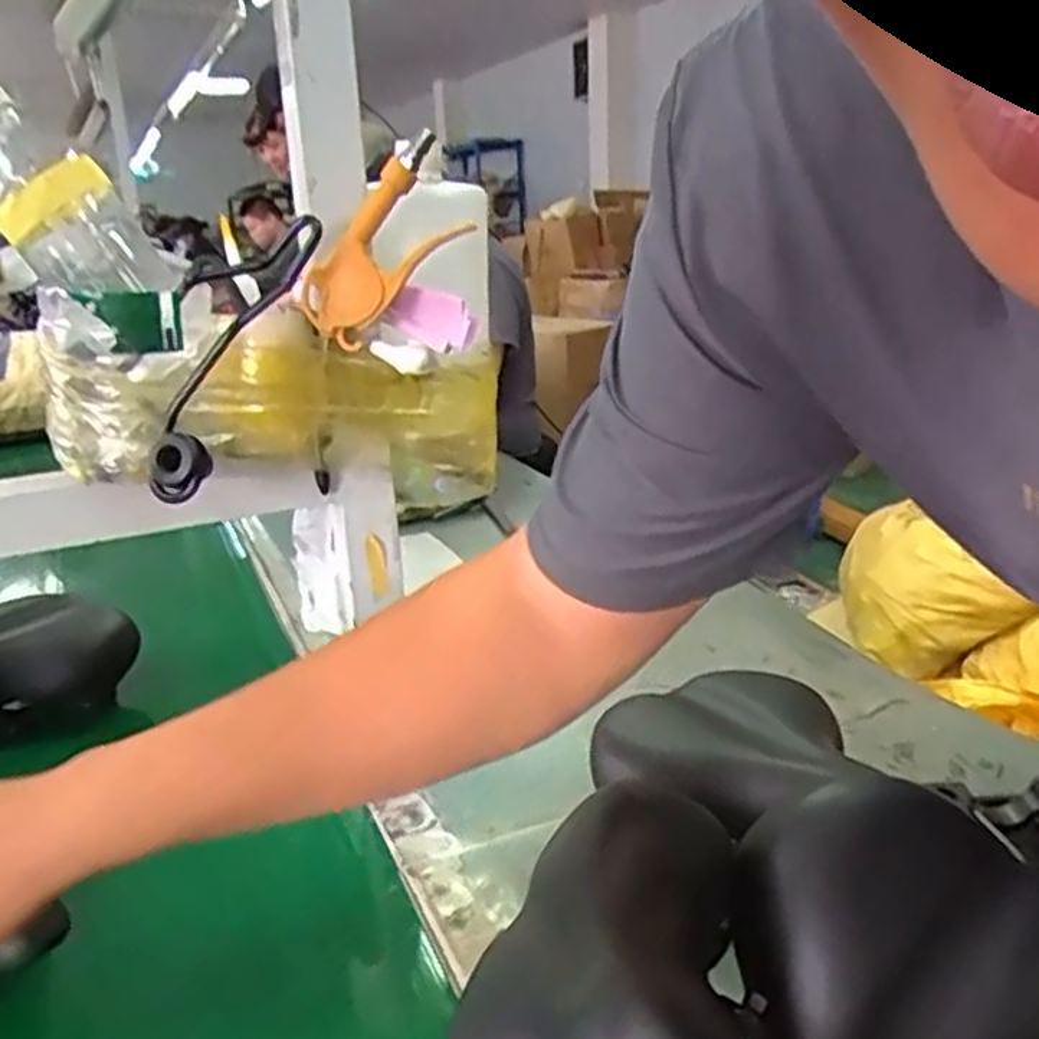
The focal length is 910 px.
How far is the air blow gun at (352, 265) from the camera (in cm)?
58.4
